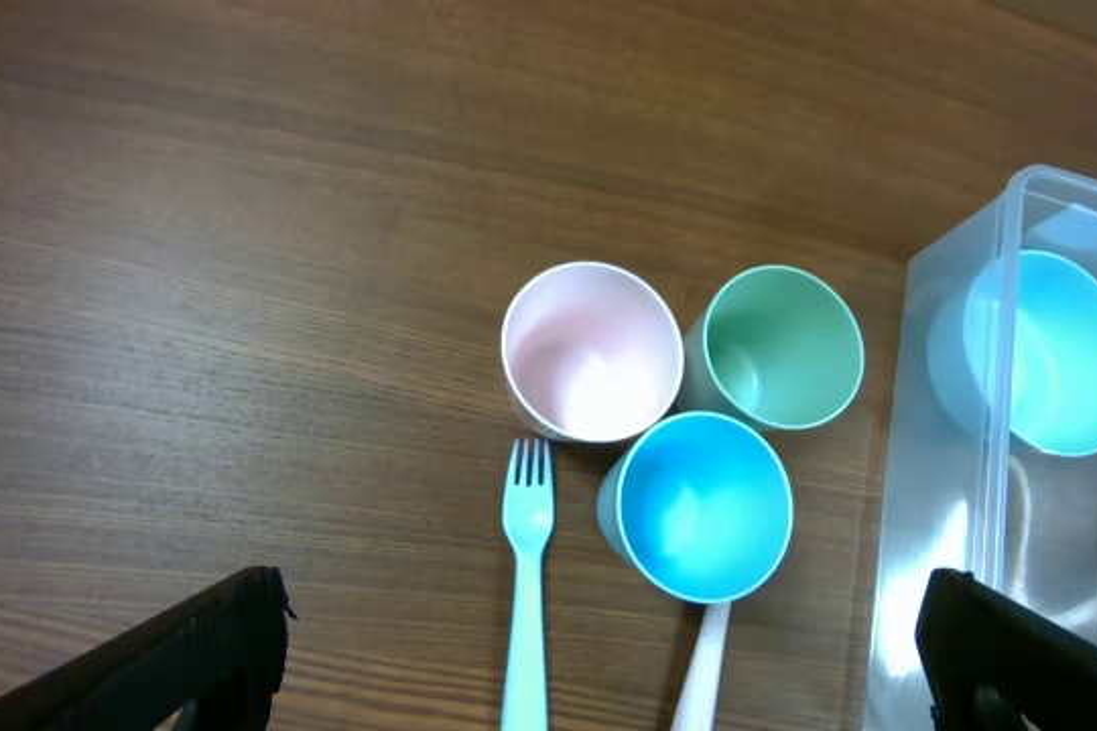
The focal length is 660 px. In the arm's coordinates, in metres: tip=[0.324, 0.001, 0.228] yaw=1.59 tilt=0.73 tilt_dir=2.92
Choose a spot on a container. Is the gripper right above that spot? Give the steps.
Container: at (1095, 535)
Spot straight below the gripper: (499, 553)
Gap right in the image ~ 0.367 m
Gap up in the image ~ 0.013 m
Image right, in the arm's axes = (cos(yaw), sin(yaw)) = (cos(1.59), sin(1.59)) = (-0.019, 1.000)
Image up, in the arm's axes = (-sin(yaw), cos(yaw)) = (-1.000, -0.019)
Move = gap right * image right + gap up * image up = 0.367 * (-0.019, 1.000) + 0.013 * (-1.000, -0.019) = (-0.020, 0.367) m
New position = tip + move = (0.324, 0.001) + (-0.020, 0.367) = (0.304, 0.368) m
Distance to move = sqrt((-0.020)**2 + 0.367**2) = 0.368 m
Lined up (within 0.02 m)? 0.368 >= 0.02, so no
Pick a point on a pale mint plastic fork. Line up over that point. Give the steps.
Pale mint plastic fork: at (531, 498)
Spot straight below the gripper: (499, 553)
Gap right in the image ~ 0.014 m
Gap up in the image ~ 0.027 m
Image right, in the arm's axes = (cos(yaw), sin(yaw)) = (cos(1.59), sin(1.59)) = (-0.019, 1.000)
Image up, in the arm's axes = (-sin(yaw), cos(yaw)) = (-1.000, -0.019)
Move = gap right * image right + gap up * image up = 0.014 * (-0.019, 1.000) + 0.027 * (-1.000, -0.019) = (-0.027, 0.013) m
New position = tip + move = (0.324, 0.001) + (-0.027, 0.013) = (0.297, 0.014) m
Distance to move = sqrt((-0.027)**2 + 0.013**2) = 0.030 m
Lined up before the move (within 0.02 m)? 0.030 >= 0.02, so no
